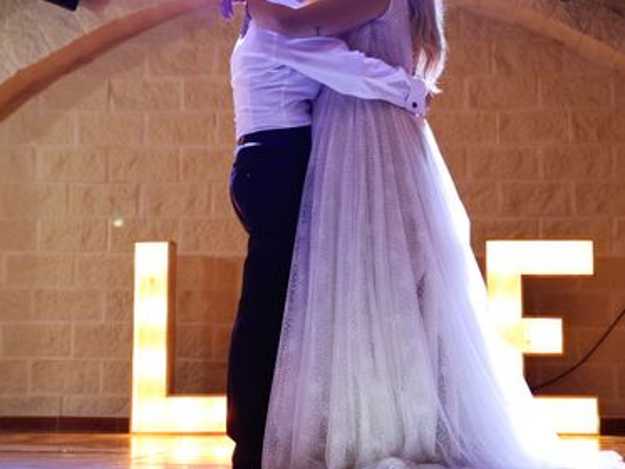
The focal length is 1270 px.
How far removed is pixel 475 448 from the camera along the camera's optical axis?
3089 millimetres

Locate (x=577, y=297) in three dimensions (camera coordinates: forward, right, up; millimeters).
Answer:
(6665, 1385, -328)

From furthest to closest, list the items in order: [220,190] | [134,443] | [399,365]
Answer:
[220,190] → [134,443] → [399,365]

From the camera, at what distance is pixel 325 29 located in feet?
10.3

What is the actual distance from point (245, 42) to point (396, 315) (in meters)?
0.80

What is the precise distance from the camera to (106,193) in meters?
6.82

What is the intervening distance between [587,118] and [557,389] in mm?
1444

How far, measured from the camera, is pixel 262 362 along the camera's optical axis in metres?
3.18

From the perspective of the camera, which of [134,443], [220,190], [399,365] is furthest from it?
[220,190]

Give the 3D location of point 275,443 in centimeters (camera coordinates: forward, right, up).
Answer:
(304, -9, -49)

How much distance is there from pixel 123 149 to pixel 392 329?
4.02m

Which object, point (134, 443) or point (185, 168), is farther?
point (185, 168)

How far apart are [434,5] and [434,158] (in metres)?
0.41

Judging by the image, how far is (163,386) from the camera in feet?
19.9

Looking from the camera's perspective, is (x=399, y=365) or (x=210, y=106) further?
(x=210, y=106)

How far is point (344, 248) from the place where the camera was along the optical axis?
3123 mm

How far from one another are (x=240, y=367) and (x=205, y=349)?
3536 mm

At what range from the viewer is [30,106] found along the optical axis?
22.6ft

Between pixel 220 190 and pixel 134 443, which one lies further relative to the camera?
pixel 220 190

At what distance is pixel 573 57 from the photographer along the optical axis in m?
6.80

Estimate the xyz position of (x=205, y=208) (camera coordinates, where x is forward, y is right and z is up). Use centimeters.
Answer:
(679, -57, 14)

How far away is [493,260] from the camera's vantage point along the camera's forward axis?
6077mm

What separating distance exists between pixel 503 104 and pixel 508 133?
0.52 feet
